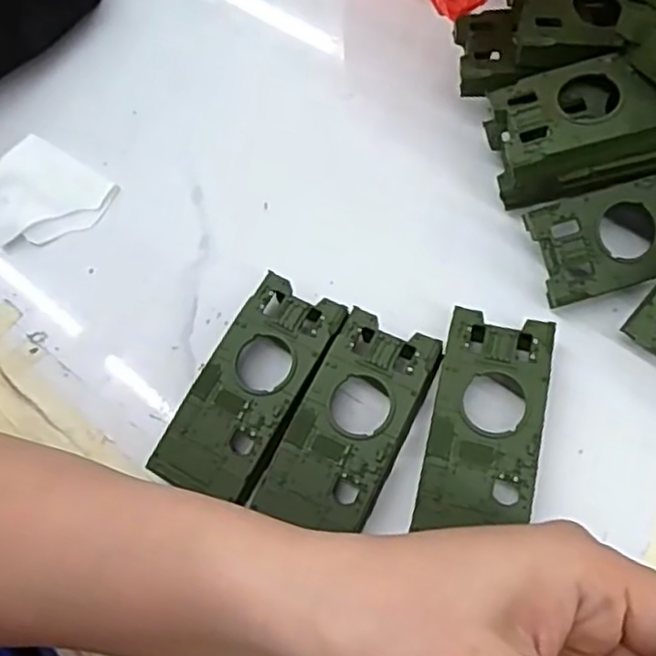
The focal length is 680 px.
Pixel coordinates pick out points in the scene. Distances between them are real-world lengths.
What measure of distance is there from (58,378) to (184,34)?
0.789ft

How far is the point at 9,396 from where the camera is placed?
34.2 cm

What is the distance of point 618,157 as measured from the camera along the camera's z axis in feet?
0.967

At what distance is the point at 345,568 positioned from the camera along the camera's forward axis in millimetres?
183

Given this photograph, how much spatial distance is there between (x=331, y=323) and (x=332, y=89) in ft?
0.538

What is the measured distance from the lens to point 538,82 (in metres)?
0.305

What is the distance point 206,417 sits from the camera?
30.6 centimetres

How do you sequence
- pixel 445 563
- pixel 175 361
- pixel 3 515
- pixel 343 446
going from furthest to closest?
1. pixel 175 361
2. pixel 343 446
3. pixel 3 515
4. pixel 445 563

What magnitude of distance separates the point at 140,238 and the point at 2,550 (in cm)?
18.5

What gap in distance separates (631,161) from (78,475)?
263mm

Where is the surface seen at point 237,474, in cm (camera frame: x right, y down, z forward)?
(-3.9, 6.2, 29.5)

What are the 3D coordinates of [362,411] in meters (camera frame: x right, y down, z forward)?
(0.016, 0.038, 0.312)

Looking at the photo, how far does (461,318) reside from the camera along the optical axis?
0.304 m

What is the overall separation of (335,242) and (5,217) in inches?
7.23

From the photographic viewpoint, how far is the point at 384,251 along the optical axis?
0.353 meters

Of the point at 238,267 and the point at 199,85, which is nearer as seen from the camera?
the point at 238,267

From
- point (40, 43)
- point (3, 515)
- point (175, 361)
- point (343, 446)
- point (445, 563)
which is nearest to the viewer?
point (445, 563)

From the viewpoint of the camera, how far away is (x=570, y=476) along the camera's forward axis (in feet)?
0.941

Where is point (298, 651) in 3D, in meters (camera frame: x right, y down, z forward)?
(-0.008, 0.084, 0.180)

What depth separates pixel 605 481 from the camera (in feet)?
0.935

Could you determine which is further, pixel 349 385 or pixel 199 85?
pixel 199 85

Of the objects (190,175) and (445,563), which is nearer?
(445,563)

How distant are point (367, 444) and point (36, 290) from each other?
0.203 m
